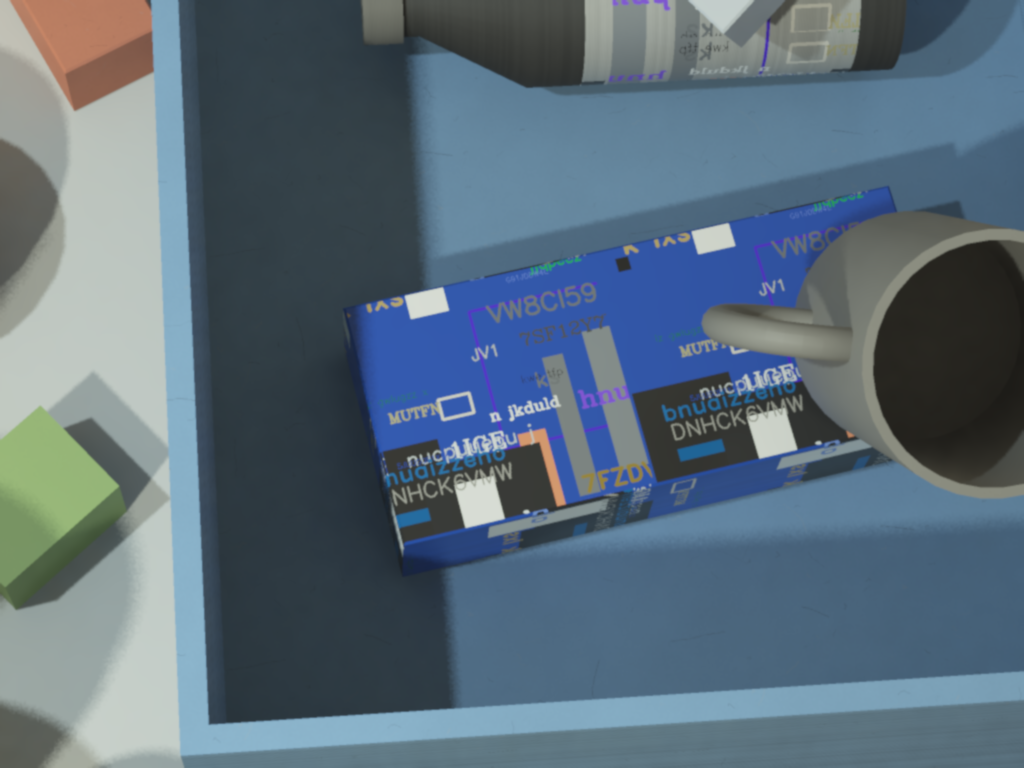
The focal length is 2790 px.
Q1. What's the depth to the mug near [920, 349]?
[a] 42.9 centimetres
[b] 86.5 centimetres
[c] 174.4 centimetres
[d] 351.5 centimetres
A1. b

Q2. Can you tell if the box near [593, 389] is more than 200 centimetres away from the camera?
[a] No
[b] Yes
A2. a

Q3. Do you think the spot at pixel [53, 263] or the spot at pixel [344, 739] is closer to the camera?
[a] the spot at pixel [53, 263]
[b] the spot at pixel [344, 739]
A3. b

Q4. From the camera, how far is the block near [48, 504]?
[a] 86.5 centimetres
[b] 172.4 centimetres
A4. a

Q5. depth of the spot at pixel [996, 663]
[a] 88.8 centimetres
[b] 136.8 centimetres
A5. a

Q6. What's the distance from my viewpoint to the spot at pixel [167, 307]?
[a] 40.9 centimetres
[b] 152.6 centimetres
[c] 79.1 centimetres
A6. c

